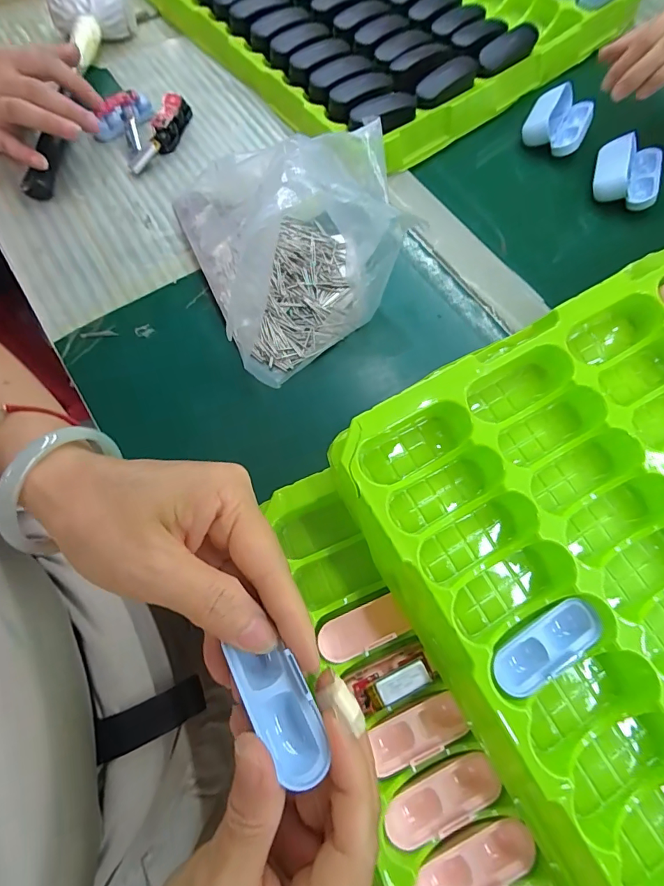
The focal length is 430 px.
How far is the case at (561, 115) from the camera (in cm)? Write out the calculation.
Opposite edges: (569, 82), (531, 147)
True size across the view: about 7.1 cm
Apparent size = sqrt((569 - 531)^2 + (147 - 82)^2) = 75 px
Depth = focal length * true size / apparent size = 430 * 7.1 / 75 = 40.7 cm
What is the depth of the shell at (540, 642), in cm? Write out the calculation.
Opposite edges: (496, 684), (594, 610)
True size across the view: about 6.5 cm
Apparent size = sqrt((594 - 496)^2 + (684 - 610)^2) = 123 px
Depth = focal length * true size / apparent size = 430 * 6.5 / 123 = 22.7 cm
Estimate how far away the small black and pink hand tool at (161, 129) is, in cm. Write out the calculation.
Opposite edges: (180, 95), (138, 176)
True size across the view: about 8.4 cm
Apparent size = sqrt((180 - 138)^2 + (176 - 95)^2) = 91 px
Depth = focal length * true size / apparent size = 430 * 8.4 / 91 = 39.7 cm
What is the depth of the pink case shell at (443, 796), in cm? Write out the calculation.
Opposite edges: (387, 836), (493, 770)
True size across the view: about 6.6 cm
Apparent size = sqrt((493 - 387)^2 + (836 - 770)^2) = 125 px
Depth = focal length * true size / apparent size = 430 * 6.6 / 125 = 22.7 cm
